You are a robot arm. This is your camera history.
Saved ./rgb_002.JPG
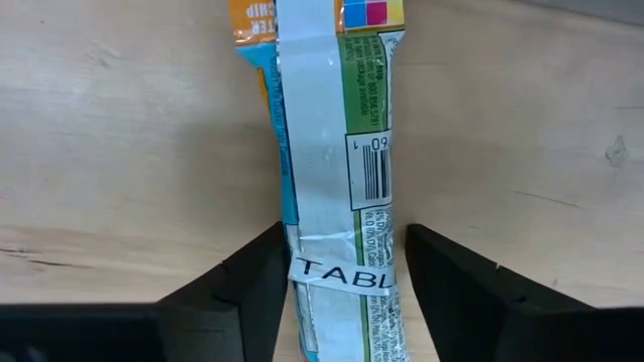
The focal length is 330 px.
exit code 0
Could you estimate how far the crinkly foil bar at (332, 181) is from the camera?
8.5 cm, roughly.
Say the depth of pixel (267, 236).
Its depth is about 9.0 cm.
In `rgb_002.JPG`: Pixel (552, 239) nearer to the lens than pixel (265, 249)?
No
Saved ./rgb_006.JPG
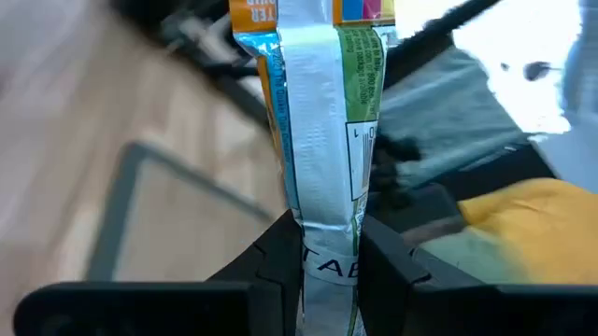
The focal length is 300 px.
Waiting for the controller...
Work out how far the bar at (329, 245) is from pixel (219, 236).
My estimate is 38.0 cm.
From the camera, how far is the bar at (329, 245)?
Depth: 8.1 cm.
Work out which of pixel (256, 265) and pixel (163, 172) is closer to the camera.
Pixel (256, 265) sits closer.
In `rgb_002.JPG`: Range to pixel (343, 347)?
The camera is 9.9 cm from pixel (343, 347).
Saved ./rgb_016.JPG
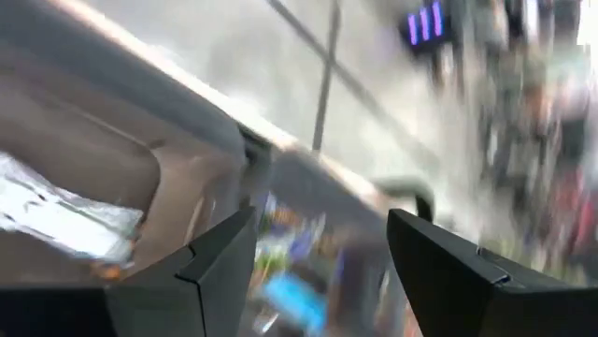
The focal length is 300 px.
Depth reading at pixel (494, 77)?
Estimated at 311.9 cm.
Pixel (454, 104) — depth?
The depth is 347.7 cm.
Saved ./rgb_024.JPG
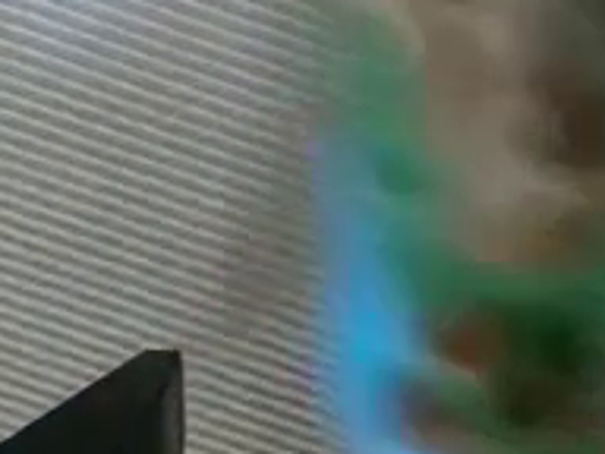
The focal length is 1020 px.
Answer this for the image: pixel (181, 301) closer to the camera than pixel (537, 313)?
No
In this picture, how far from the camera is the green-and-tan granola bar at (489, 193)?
The green-and-tan granola bar at (489, 193) sits about 10.2 cm away.
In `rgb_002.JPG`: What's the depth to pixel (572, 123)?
About 9.8 cm from the camera.
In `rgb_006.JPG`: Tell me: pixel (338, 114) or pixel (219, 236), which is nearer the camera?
That's pixel (338, 114).
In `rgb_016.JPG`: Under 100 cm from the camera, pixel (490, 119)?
No
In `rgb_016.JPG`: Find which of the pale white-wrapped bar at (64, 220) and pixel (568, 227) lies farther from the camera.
It would be pixel (568, 227).
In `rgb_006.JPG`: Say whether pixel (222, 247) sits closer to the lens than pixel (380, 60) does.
No
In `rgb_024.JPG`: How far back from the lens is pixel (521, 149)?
Roughly 10.2 cm.
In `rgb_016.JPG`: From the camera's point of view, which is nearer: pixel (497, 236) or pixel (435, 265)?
I'd say pixel (435, 265).
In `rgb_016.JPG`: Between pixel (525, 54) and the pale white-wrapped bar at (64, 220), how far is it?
Roughly 379.5 cm.
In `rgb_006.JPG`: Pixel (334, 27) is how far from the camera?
About 7.3 cm from the camera.
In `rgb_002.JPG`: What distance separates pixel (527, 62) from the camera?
Somewhere near 9.2 cm.
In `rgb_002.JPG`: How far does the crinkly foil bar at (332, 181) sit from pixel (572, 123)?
Somewhere around 7.6 cm.
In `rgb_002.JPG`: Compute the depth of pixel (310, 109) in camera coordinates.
Roughly 8.0 cm.
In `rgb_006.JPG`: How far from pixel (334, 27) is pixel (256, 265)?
Just about 5.9 cm.
